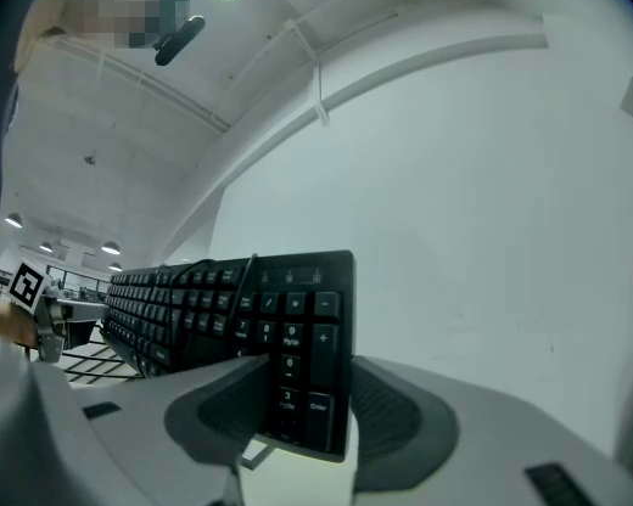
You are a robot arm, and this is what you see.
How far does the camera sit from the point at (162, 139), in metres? Approximately 2.34 m
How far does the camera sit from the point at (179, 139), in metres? Approximately 2.44 m
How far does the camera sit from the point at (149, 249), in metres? Approximately 5.48 m
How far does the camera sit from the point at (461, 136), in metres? Approximately 0.42 m
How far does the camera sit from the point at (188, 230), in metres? Approximately 2.30 m
